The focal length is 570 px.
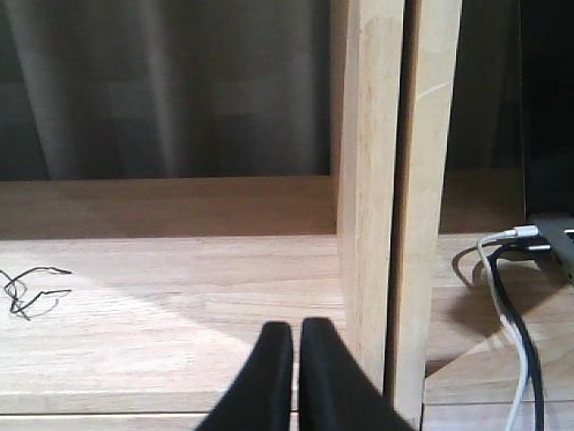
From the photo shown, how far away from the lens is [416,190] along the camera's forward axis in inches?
10.74

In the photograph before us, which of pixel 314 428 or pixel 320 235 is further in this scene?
pixel 320 235

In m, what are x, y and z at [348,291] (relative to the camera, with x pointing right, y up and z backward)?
(0.037, -0.046, -0.344)

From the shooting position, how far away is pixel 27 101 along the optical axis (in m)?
0.638

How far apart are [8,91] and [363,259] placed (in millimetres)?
514

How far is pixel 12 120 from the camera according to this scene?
25.50 inches

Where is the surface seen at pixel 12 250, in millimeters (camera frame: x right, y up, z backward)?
(-226, -29, -478)

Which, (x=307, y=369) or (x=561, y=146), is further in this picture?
(x=561, y=146)

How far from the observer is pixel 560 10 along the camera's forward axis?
1.515ft

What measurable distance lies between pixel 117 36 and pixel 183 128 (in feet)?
0.383

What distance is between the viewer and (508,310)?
368 mm

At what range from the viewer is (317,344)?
103 mm

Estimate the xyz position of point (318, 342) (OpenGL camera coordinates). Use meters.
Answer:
(0.006, -0.023, -0.103)

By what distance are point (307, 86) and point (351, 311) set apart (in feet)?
1.173

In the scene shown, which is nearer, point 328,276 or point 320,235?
point 328,276

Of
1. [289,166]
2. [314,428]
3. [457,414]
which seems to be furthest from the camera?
[289,166]

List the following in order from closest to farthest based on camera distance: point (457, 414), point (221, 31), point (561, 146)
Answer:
point (457, 414) < point (561, 146) < point (221, 31)

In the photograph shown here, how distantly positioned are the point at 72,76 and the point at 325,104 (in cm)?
27.5

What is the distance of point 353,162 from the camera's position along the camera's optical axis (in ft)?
0.924

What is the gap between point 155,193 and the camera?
573 mm

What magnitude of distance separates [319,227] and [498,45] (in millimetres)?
278

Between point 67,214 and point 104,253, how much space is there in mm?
95

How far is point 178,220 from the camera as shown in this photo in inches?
20.33
